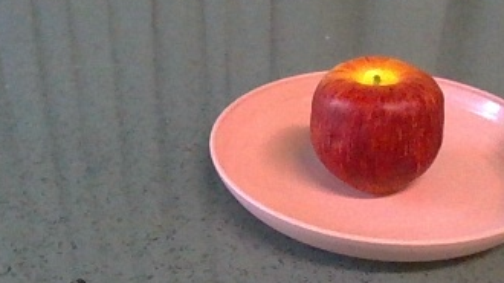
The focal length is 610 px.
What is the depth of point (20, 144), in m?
0.395
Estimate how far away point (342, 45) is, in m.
0.568
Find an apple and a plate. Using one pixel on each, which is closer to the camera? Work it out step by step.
Apple: at (379, 106), depth ≈ 29.7 cm
Plate: at (497, 175), depth ≈ 34.9 cm
Comparison: 29.7 < 34.9
Answer: apple
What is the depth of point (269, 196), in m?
0.328
